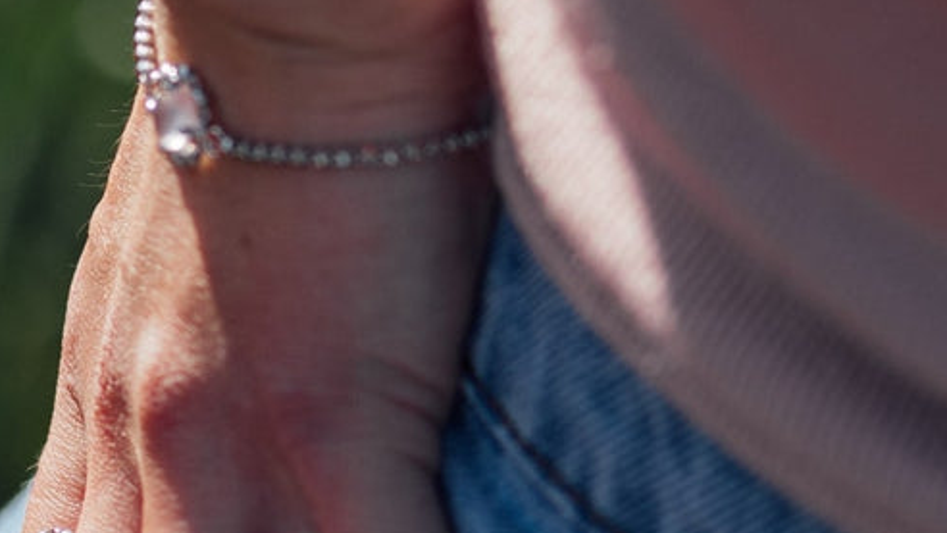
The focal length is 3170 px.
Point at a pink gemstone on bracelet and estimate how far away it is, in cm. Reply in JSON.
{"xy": [179, 112], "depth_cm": 45.7}
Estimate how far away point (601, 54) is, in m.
0.411
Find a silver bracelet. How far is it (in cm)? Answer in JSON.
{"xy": [216, 141], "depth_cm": 45.5}
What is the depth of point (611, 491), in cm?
41.6
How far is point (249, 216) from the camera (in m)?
0.452
